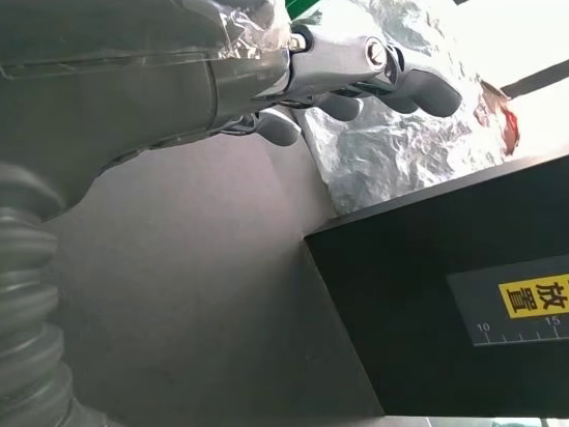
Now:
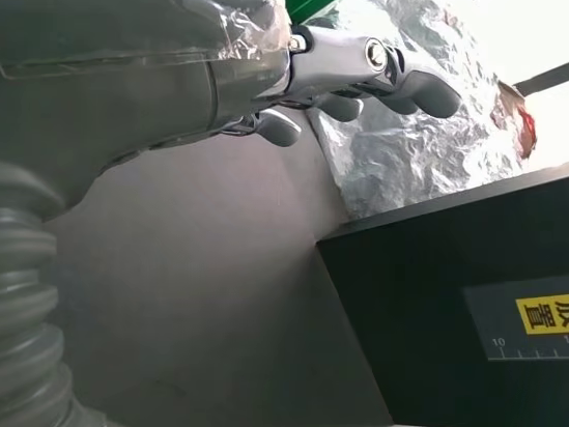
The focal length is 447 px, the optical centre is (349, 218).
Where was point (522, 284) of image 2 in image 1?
[504, 268]
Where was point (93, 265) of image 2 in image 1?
[84, 256]
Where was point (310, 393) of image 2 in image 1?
[301, 383]
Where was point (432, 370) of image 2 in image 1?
[420, 358]
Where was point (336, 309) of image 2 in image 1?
[325, 302]
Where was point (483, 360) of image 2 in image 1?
[469, 345]
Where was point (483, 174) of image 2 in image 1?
[467, 169]
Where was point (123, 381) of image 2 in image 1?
[115, 369]
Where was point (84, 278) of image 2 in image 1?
[75, 268]
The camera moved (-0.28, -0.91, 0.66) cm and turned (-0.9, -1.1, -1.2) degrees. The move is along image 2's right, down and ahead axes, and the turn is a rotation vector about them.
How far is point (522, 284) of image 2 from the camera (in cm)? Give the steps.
In image 1: (504, 268)
Lens distortion: small
Corrected for the turn = (504, 268) rotated by (0.9, 1.1, 1.2) degrees = (512, 265)
Shift in y = 265 - 284 = -19 px
Pixels from centre = 265 - 218 = 47 px
Depth = (focal length * move down - pixels from centre * move ahead) / shift = (447 * (-0.91) - 47 * 0.66) / (-19) = (-406.77 - 31.02) / (-19) = -437.79 / (-19) = 23.0 cm
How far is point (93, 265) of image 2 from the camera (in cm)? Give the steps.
In image 1: (84, 256)
Lens distortion: small
Corrected for the turn = (84, 256) rotated by (0.9, 1.1, 1.2) degrees = (95, 243)
Shift in y = 243 - 265 = -22 px
Pixels from centre = 243 - 218 = 25 px
Depth = (focal length * move down - pixels from centre * move ahead) / shift = (447 * (-0.91) - 25 * 0.66) / (-22) = (-406.77 - 16.5) / (-22) = -423.27 / (-22) = 19.2 cm
